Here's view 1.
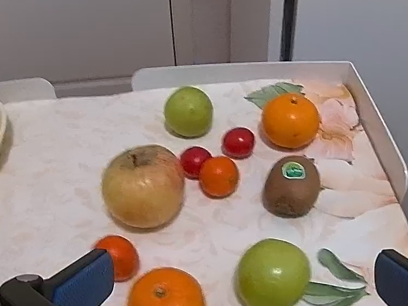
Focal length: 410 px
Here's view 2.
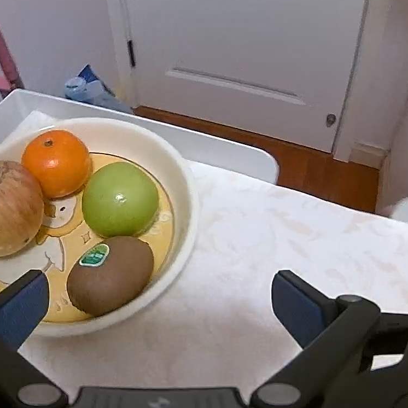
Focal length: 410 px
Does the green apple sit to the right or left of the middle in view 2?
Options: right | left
left
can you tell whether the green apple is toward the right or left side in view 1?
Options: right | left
right
